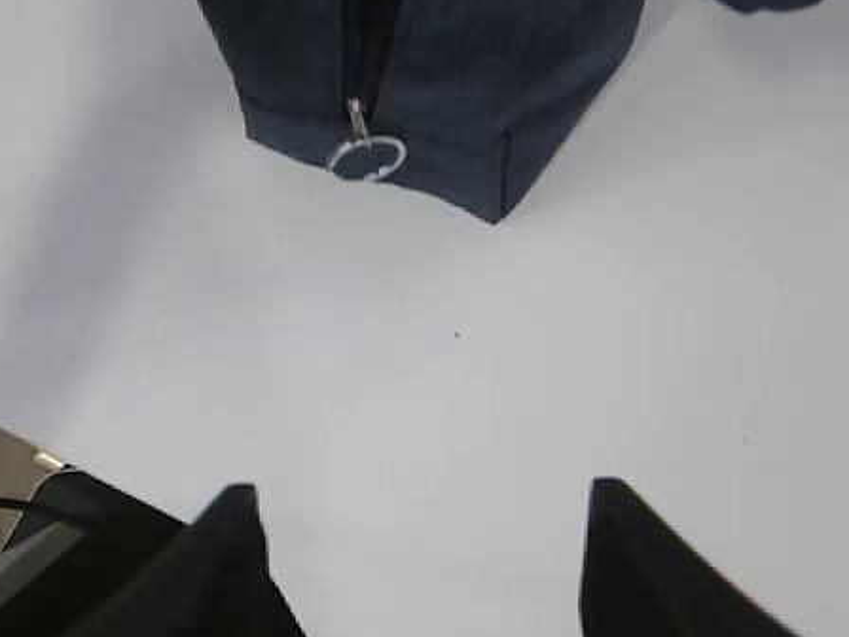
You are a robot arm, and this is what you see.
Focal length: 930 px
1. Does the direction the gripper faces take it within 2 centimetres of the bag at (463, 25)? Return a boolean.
False
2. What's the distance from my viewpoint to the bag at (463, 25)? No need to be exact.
Approximately 25 centimetres
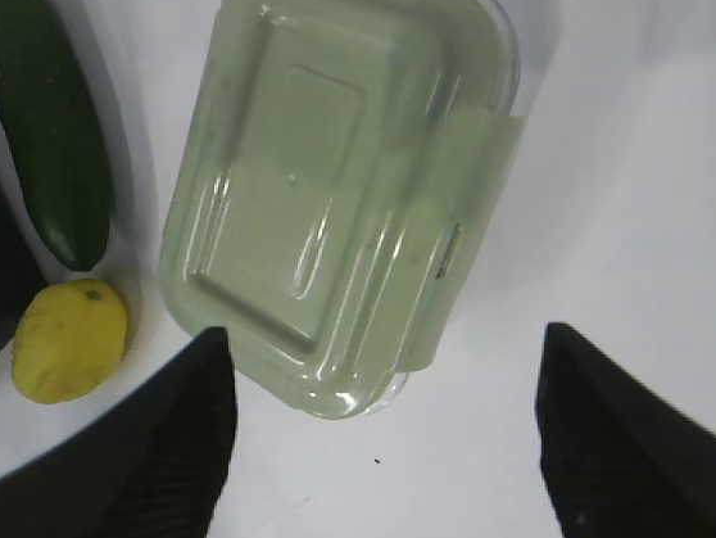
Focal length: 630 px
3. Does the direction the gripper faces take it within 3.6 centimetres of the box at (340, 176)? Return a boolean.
True
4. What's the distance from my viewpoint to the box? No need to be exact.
Approximately 18 centimetres
